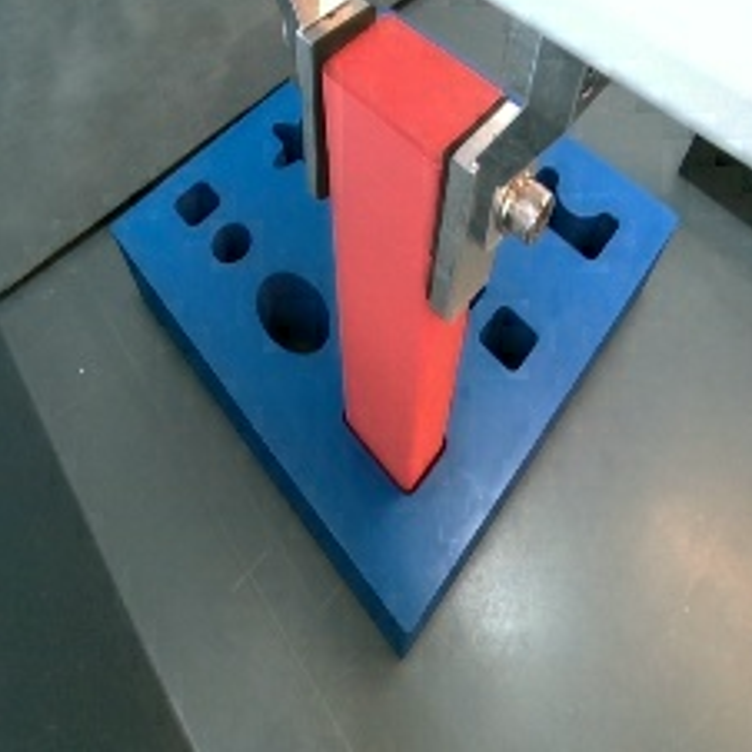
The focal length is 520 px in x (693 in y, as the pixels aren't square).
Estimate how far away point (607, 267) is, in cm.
27.6
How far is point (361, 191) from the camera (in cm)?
14.1
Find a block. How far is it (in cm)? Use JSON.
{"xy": [397, 101], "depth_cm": 12.4}
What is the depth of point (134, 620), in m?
0.254
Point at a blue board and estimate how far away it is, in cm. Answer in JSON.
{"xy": [204, 247], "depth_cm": 28.8}
